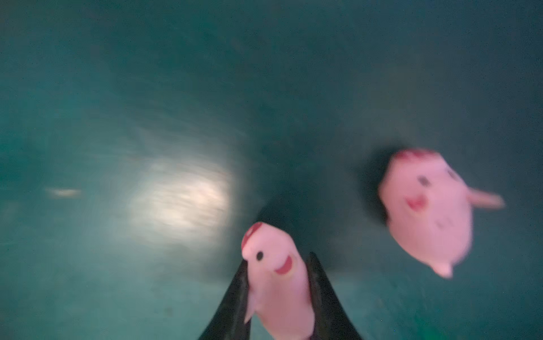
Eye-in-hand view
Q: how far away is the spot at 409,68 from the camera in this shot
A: 0.090 m
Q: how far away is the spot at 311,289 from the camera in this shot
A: 0.074 m
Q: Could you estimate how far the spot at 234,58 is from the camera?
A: 0.087 m
